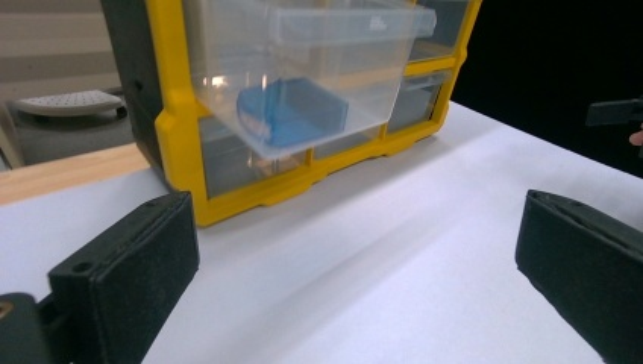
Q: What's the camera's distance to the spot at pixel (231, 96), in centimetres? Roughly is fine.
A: ~19 cm
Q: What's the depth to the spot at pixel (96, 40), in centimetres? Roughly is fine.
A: ~110 cm
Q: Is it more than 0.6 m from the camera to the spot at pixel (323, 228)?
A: no
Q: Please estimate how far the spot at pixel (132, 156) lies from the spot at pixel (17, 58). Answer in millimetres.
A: ~978 mm
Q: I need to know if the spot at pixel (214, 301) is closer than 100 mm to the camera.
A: no
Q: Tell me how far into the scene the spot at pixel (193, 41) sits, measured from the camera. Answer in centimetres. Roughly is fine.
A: ~20 cm
